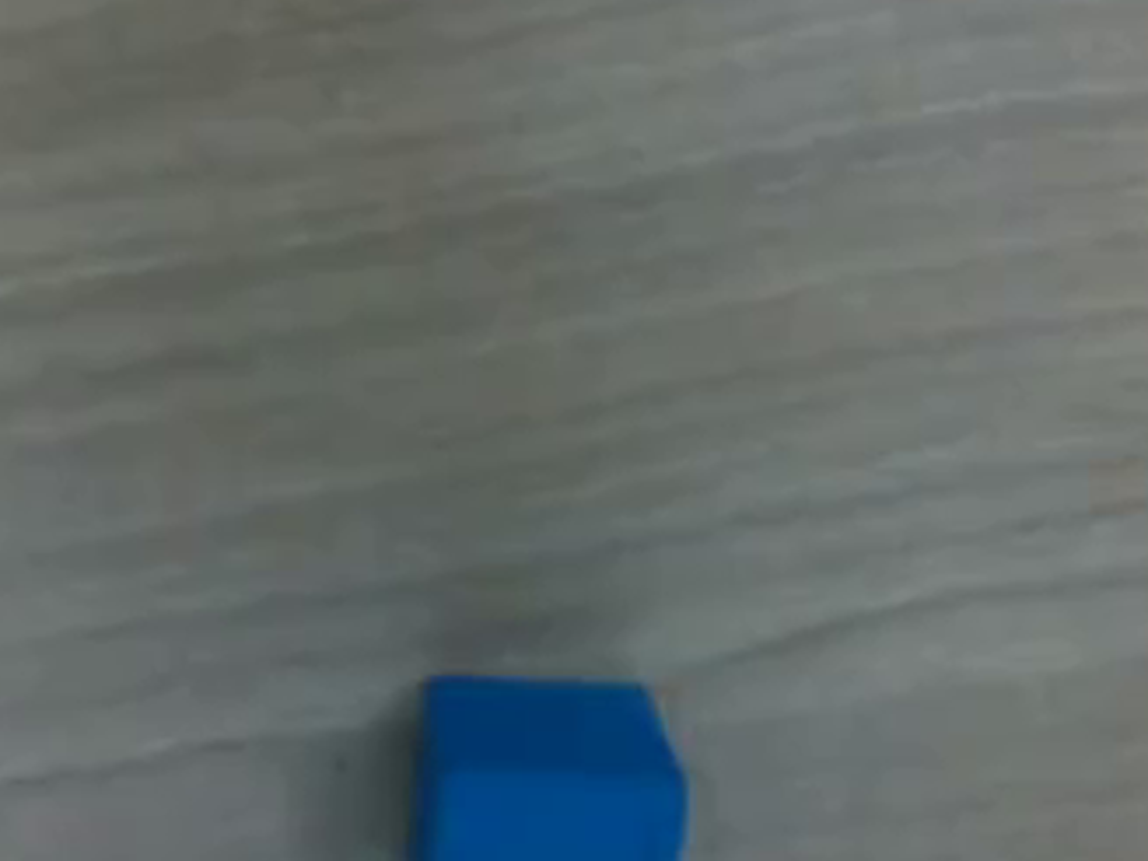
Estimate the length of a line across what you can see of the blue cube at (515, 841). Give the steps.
Real size ≈ 2.6 cm
Opposite edges: (415, 836), (681, 850)
Size in the image = √((681 − 415)² + (850 − 836)²) = 266 px
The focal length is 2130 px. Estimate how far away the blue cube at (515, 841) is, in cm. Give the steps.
Distance from the camera = focal length × real size ÷ size in the image = 2130 × 2.6 ÷ 266 = 20.8 cm
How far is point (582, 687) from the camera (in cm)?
23.5
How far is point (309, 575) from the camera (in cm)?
23.5
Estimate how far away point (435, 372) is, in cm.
23.0
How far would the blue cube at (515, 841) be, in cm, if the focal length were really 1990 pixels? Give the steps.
Distance from the camera = focal length × real size ÷ size in the image = 1990 × 2.6 ÷ 266 = 19.5 cm
